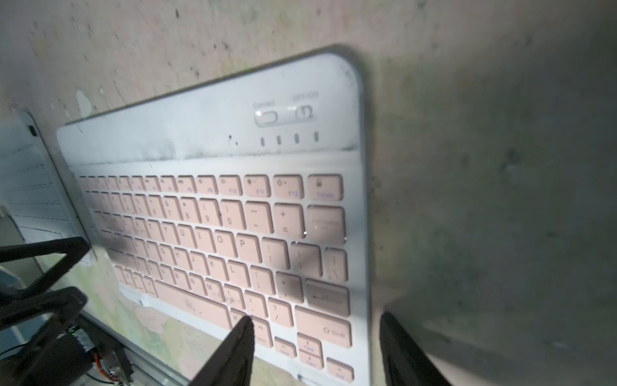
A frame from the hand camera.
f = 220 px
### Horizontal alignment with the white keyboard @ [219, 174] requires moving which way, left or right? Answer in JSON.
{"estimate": "left"}

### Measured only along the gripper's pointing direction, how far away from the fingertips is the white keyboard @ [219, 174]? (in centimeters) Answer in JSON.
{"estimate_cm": 4.0}

